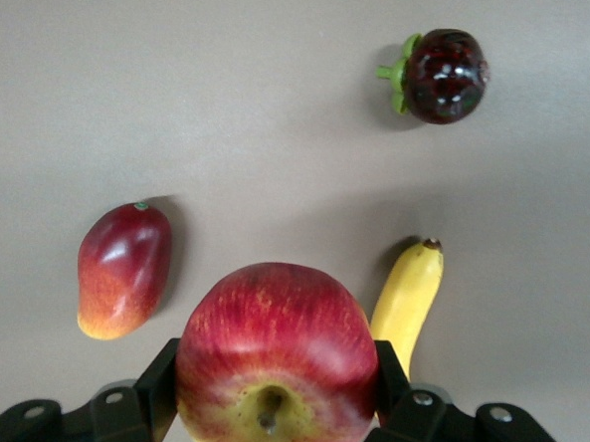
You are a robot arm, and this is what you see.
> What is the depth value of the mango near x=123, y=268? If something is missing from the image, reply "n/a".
Roughly 28.3 centimetres
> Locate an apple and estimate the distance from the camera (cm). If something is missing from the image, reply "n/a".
x=275, y=350, 11.4 centimetres
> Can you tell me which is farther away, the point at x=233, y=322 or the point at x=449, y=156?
The point at x=449, y=156
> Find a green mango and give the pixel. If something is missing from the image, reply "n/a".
n/a
